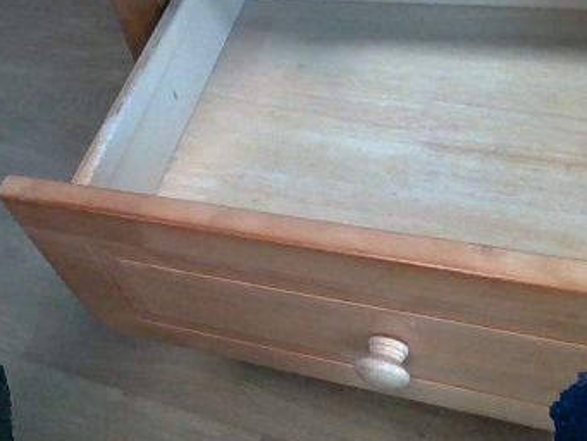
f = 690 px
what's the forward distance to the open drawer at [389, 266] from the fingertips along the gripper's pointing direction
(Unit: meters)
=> Approx. 0.148 m.
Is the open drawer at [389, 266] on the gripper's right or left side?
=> Right.
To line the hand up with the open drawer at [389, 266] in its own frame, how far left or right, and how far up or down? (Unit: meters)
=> Right 0.058 m and down 0.073 m.
